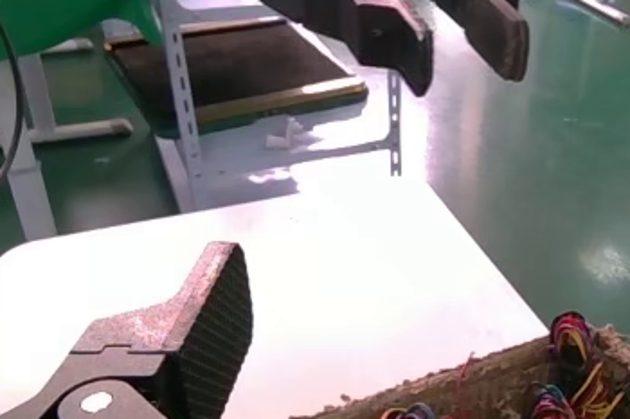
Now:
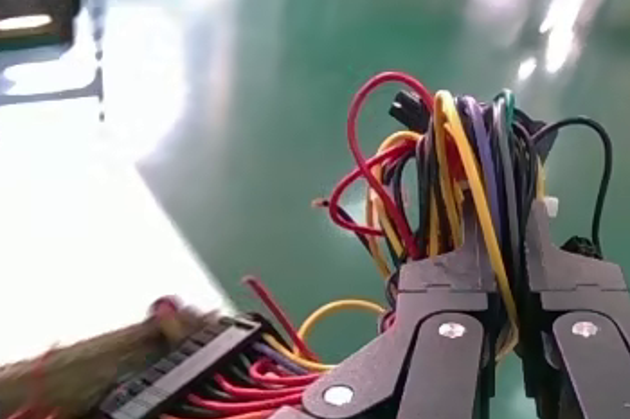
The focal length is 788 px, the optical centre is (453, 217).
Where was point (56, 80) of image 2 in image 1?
[357, 134]
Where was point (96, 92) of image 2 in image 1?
[392, 144]
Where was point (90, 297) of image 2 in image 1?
[431, 326]
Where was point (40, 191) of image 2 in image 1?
[375, 229]
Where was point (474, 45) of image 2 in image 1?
out of view
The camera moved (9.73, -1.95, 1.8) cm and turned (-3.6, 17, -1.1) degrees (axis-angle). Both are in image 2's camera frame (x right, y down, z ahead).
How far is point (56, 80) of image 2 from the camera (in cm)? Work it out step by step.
Match in image 1: (357, 134)
Lens distortion: small
With the camera's turn undone = (357, 134) rotated by (3.6, -17, 1.1) degrees = (103, 69)
Disparity in x = 103 − 56 = 47 px
Pixels from centre = 103 − 453 = -350 px
Depth = (focal length × move right − pixels from centre × move ahead) / disparity = (788 × 9.73 − (-350) × 1.8) / 47 = (7667.24 − (-630)) / 47 = 8297.24 / 47 = 176.5 cm
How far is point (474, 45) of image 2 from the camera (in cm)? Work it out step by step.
Match in image 1: out of view, so can't triangulate
Depth by eye ≈ 307.2 cm
